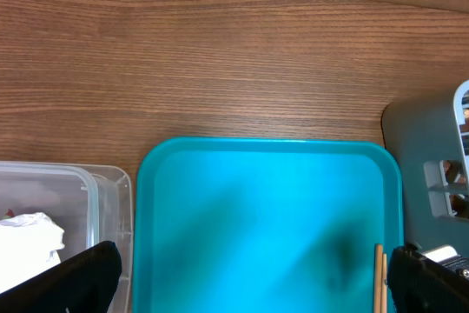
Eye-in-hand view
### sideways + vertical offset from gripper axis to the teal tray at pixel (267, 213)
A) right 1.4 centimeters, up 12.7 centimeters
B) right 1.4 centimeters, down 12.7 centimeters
B)

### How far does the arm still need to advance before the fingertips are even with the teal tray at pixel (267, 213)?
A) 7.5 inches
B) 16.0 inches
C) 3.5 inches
A)

